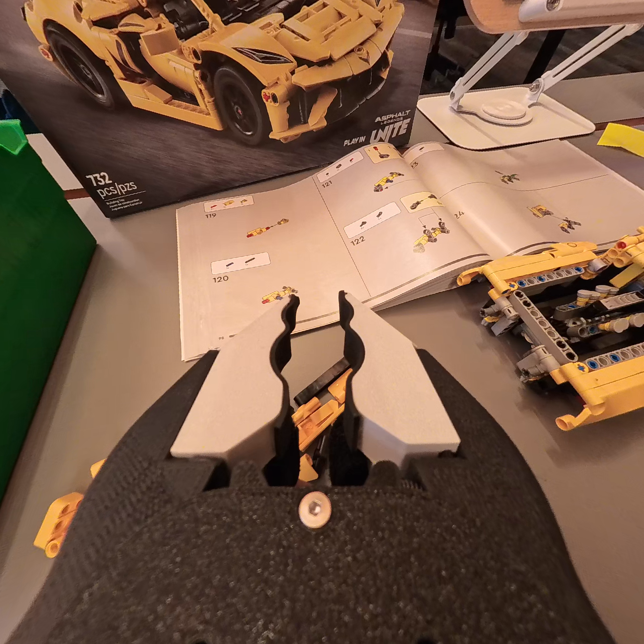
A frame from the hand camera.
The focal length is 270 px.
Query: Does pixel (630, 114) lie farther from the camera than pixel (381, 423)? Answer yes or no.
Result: Yes
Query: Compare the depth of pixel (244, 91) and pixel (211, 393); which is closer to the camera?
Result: Pixel (211, 393)
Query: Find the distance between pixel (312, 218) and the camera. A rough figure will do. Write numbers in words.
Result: Twenty-nine centimetres
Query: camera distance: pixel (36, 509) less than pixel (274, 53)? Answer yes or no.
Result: Yes
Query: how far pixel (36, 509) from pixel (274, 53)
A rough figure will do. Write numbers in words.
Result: Thirty-eight centimetres
